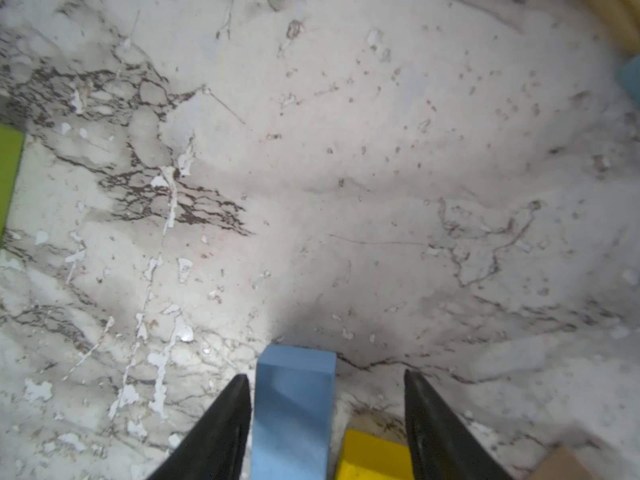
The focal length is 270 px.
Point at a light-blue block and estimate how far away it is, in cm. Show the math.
Location: (295, 372)
Edges: (254, 411), (331, 417)
Apparent span = sqrt((331 - 254)**2 + (417 - 411)**2) = 77 px
True span ~ 2.8 cm
Depth = focal length * true span / apparent span = 270 * 2.8 / 77 = 9.8 cm
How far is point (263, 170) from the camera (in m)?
0.107
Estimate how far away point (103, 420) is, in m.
0.123
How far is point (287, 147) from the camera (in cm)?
10.5
